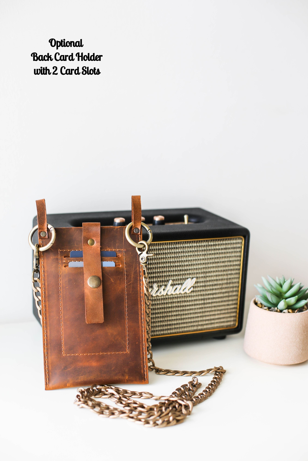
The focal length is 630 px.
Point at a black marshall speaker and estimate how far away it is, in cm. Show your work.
Pixel: (187, 269)
Edges: (35, 217), (242, 309)
Size in the image = sqrt((242 - 35)^2 + (309 - 217)^2) = 227 px
Real size ≈ 30.7 cm
Distance from the camera = focal length * real size / size in the image = 630 * 30.7 / 227 = 85.2 cm
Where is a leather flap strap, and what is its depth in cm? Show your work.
Pixel: (92, 271)
Edges: (90, 222), (94, 322)
Size in the image = sqrt((94 - 90)^2 + (322 - 222)^2) = 100 px
Real size ≈ 11.6 cm
Distance from the camera = focal length * real size / size in the image = 630 * 11.6 / 100 = 73.1 cm
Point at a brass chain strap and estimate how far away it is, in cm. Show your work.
Pixel: (125, 397)
Edges: (33, 256), (183, 420)
Size in the image = sqrt((183 - 33)^2 + (420 - 256)^2) = 222 px
Real size ≈ 25.3 cm
Distance from the camera = focal length * real size / size in the image = 630 * 25.3 / 222 = 71.8 cm
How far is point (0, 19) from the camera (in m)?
0.869
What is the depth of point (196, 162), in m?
1.008
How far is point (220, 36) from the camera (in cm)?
97.9
